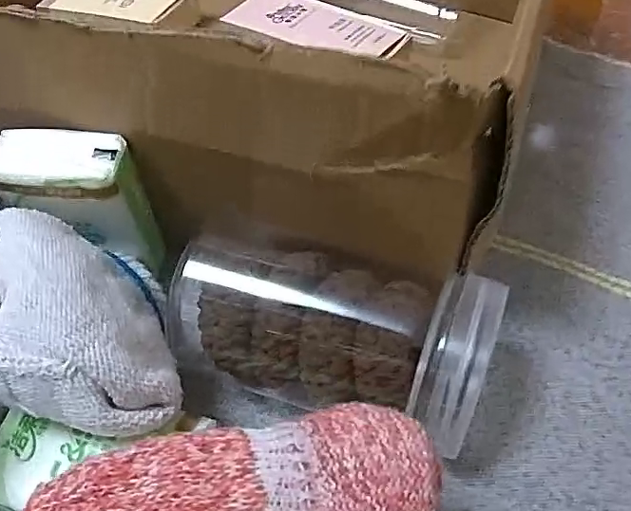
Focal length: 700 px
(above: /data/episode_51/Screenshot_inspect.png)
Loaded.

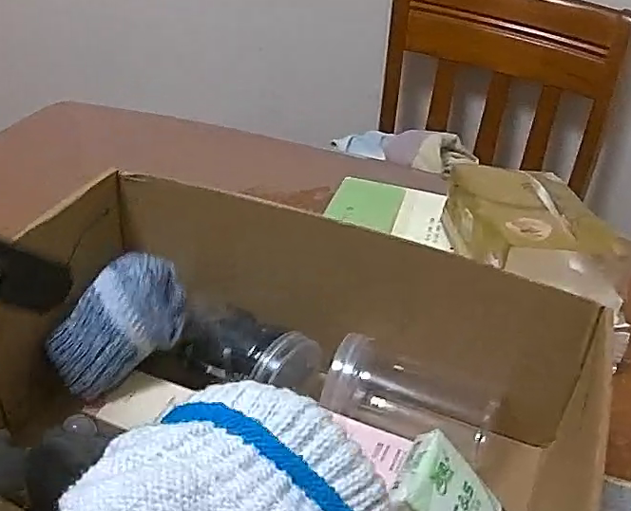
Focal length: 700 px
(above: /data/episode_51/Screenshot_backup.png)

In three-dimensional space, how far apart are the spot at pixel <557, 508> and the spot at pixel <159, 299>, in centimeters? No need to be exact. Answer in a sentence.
The distance from the spot at pixel <557, 508> to the spot at pixel <159, 299> is 22 cm.

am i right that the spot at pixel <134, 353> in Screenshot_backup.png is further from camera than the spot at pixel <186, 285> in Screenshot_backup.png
nope

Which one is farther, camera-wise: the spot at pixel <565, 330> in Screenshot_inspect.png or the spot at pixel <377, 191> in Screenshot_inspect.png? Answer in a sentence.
Comparing the spot at pixel <377, 191> in Screenshot_inspect.png and the spot at pixel <565, 330> in Screenshot_inspect.png, the more distant object is the spot at pixel <565, 330> in Screenshot_inspect.png.

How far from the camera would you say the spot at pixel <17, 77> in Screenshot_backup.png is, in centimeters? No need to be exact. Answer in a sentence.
The camera's distance to the spot at pixel <17, 77> in Screenshot_backup.png comes out to 152 cm.

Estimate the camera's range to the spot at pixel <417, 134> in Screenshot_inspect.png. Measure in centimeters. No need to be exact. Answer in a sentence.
The spot at pixel <417, 134> in Screenshot_inspect.png sits 17 cm from the camera.

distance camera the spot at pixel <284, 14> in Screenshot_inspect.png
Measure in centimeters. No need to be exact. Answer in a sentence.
Seen from the camera, the spot at pixel <284, 14> in Screenshot_inspect.png lies at a depth of 31 cm.

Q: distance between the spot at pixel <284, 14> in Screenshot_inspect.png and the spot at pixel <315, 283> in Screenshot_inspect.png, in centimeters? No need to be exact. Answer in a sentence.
The actual distance between the spot at pixel <284, 14> in Screenshot_inspect.png and the spot at pixel <315, 283> in Screenshot_inspect.png is close to 16 cm.

